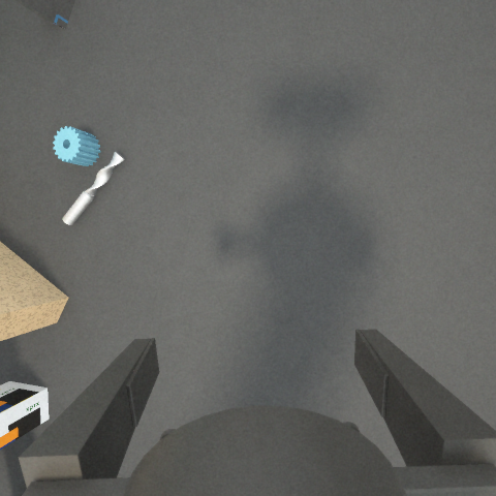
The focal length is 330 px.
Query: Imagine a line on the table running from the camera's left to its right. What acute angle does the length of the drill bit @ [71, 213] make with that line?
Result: 44 deg
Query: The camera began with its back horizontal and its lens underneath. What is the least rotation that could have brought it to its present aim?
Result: 18 deg
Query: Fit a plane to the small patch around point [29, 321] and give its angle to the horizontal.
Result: 90 deg
